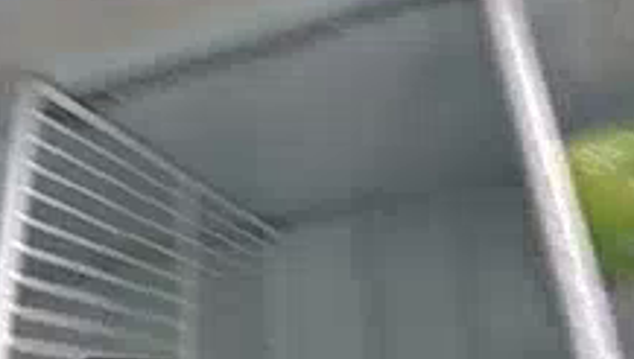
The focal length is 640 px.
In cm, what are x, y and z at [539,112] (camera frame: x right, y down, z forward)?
(10.0, -3.0, 27.3)

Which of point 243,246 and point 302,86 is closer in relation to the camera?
point 302,86

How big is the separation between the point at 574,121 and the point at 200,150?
314 millimetres

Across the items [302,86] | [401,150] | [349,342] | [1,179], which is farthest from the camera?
[349,342]

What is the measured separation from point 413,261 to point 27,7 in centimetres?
41.2

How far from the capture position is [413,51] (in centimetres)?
41.8

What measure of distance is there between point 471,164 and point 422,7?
24.0 centimetres

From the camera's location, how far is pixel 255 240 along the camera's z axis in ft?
2.196

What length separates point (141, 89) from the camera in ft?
1.445

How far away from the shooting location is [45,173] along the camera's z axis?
1.388ft

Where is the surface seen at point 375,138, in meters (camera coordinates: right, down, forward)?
(0.050, -0.034, 0.527)

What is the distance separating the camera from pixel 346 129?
510 millimetres

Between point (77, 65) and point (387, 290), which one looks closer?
point (77, 65)

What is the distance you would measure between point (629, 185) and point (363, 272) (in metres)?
0.413

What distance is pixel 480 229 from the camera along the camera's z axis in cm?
62.4

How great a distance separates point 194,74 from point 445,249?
0.324 m

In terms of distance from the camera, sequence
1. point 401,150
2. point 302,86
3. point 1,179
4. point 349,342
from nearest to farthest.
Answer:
point 1,179 < point 302,86 < point 401,150 < point 349,342

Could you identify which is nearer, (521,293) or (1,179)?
(1,179)

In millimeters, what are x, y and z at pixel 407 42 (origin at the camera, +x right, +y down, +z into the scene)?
(60, -90, 409)

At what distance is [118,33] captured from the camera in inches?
15.46

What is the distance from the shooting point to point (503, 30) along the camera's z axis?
294 mm

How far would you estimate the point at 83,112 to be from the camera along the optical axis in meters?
0.439

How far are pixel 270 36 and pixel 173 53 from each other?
2.45 inches
